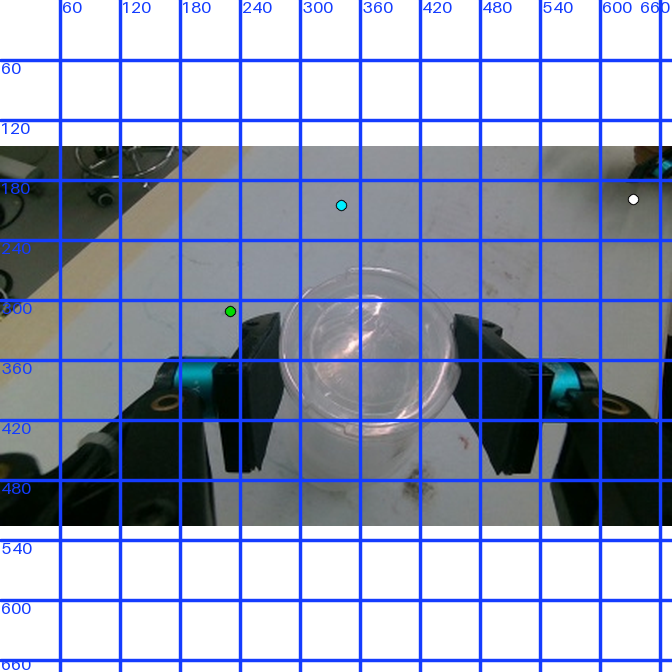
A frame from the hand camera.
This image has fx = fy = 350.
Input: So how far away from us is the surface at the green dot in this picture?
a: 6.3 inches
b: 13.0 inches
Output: b: 13.0 inches
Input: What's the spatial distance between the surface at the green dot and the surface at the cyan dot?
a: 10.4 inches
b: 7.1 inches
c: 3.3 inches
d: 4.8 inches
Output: b: 7.1 inches
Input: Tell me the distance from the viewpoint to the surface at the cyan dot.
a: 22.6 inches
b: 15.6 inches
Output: b: 15.6 inches
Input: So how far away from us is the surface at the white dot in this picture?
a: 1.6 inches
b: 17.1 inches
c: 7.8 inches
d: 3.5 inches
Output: b: 17.1 inches
